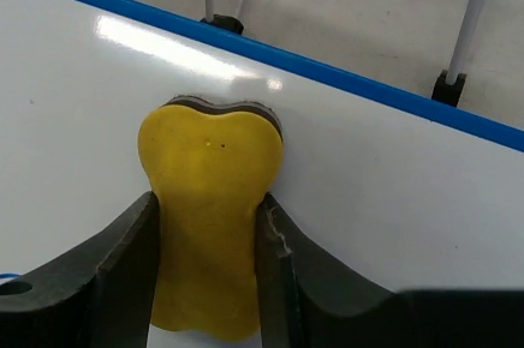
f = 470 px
the yellow eraser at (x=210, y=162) range from camera ... 129 mm
